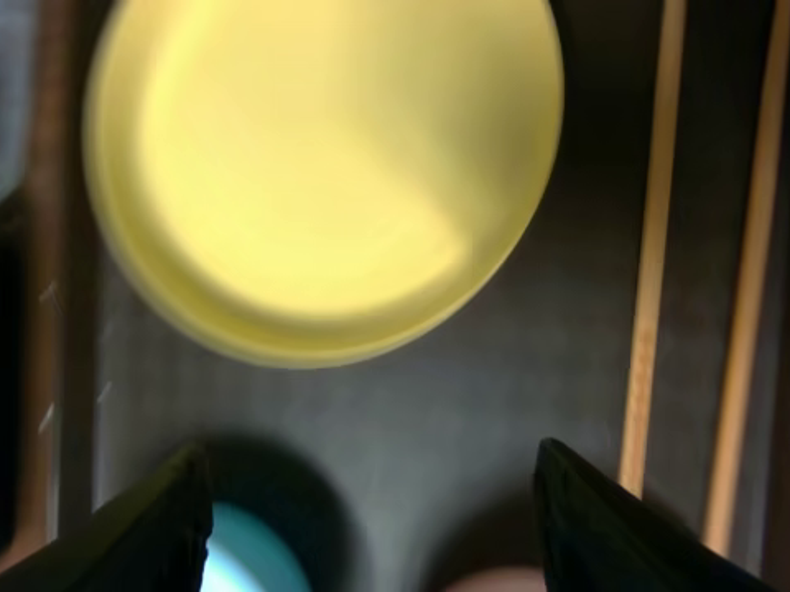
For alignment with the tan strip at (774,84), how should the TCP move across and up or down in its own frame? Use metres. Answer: 0.137 m right and 0.061 m up.
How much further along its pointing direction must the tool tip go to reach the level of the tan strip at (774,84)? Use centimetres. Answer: 11.9 cm.
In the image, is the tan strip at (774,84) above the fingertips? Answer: Yes.
